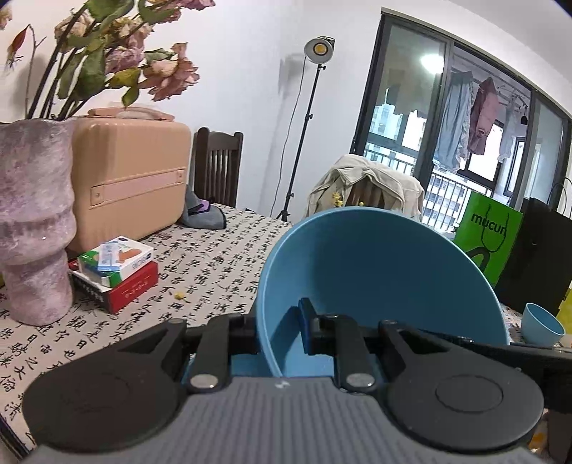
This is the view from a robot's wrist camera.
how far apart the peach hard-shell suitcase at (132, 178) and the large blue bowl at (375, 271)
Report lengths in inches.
Approx. 16.8 in
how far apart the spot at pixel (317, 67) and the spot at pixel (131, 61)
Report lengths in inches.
Approx. 68.8 in
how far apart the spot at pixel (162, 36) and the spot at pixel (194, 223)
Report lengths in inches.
Approx. 21.7 in
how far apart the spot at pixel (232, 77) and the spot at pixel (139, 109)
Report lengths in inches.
Approx. 31.2 in
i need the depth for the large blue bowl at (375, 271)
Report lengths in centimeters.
Approx. 19.0 cm
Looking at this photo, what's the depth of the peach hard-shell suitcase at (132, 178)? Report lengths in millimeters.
Approx. 416 mm
